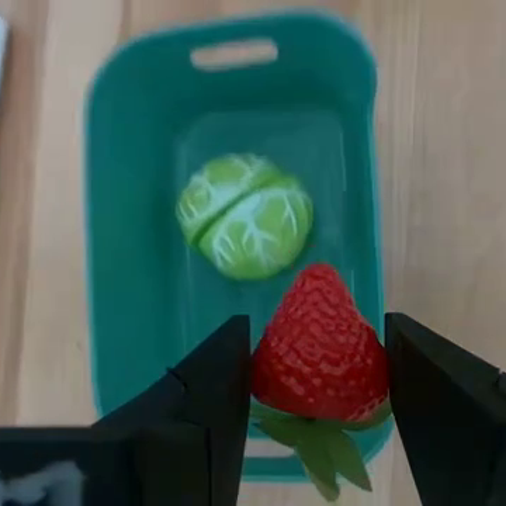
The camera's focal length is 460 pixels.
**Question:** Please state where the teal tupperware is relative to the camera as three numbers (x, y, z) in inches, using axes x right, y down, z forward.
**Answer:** (-1.7, -2.4, 7.8)

